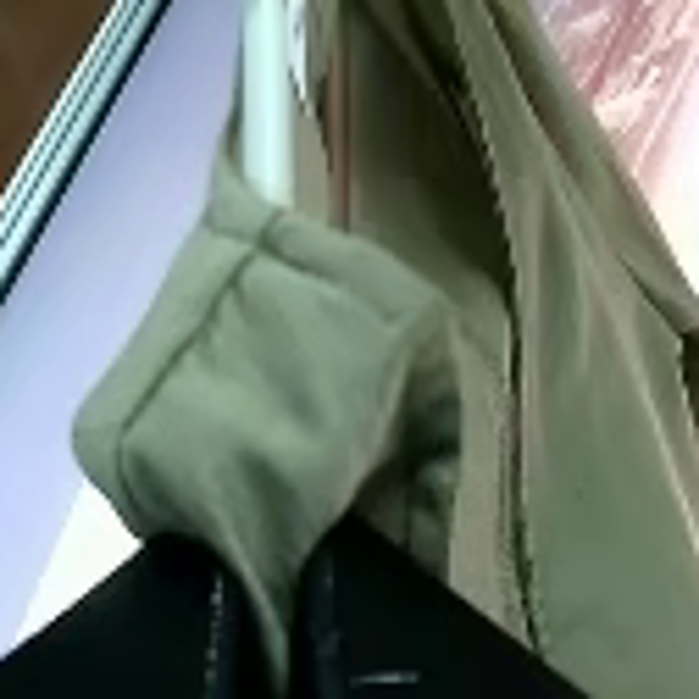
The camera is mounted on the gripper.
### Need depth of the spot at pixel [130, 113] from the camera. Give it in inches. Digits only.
45.9

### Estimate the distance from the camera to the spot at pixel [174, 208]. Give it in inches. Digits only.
41.5

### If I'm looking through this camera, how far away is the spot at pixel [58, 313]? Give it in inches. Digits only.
41.2

